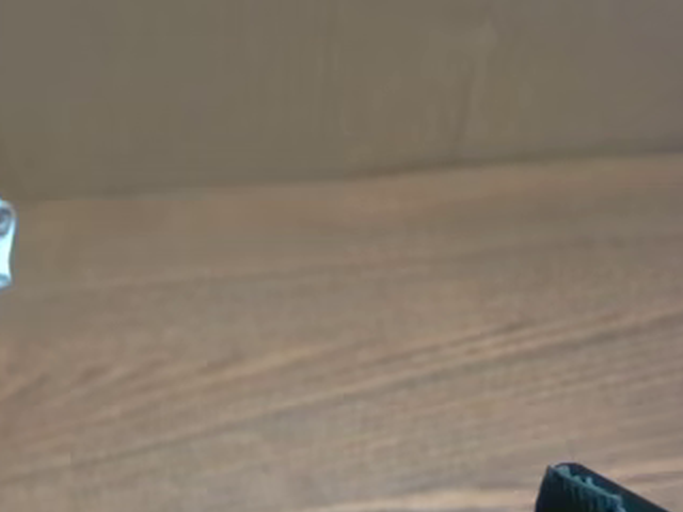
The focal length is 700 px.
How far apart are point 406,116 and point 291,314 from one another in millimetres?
283

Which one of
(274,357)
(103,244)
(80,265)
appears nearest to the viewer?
(274,357)

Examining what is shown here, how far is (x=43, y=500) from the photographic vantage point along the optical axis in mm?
299

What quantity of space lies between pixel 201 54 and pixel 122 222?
0.153m

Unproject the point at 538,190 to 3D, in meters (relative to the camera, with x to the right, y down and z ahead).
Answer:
(0.176, -0.060, 0.677)

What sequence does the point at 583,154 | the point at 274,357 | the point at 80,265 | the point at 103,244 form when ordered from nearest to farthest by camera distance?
1. the point at 274,357
2. the point at 80,265
3. the point at 103,244
4. the point at 583,154

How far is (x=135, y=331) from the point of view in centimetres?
42.1

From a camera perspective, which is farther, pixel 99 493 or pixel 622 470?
pixel 622 470

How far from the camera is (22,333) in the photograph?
0.405 meters

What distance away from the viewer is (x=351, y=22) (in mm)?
593

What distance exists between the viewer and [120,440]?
339 mm

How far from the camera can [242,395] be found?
1.249ft

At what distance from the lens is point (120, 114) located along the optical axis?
56.1 cm

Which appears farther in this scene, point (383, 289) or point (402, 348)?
point (383, 289)

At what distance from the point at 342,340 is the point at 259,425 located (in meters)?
0.093

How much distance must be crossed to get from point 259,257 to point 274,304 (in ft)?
0.213

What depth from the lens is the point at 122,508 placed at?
0.303m

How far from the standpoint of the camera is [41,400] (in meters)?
0.356

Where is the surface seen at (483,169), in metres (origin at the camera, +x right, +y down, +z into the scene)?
(0.134, -0.085, 0.711)

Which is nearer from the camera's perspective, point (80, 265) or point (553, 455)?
point (553, 455)

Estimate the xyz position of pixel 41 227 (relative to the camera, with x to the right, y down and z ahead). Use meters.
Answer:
(-0.242, -0.023, 0.529)

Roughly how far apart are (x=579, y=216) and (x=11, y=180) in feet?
1.590

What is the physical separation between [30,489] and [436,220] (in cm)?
39.3
